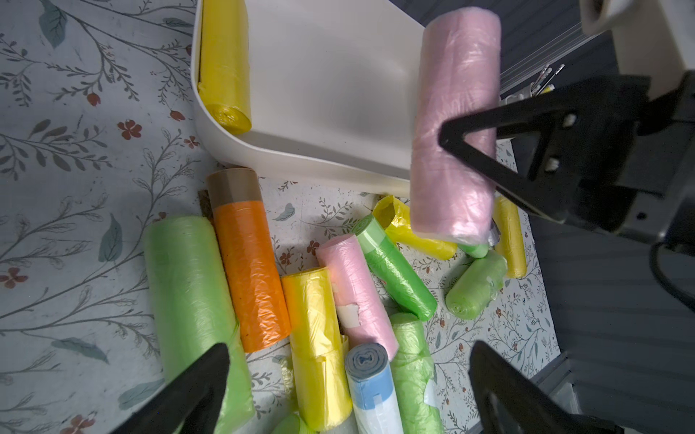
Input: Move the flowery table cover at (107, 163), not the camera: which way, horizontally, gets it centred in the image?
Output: right
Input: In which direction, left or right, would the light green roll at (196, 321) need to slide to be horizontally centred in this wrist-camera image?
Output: right
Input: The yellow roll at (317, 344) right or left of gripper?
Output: left
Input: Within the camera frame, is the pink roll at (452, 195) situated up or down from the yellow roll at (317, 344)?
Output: up
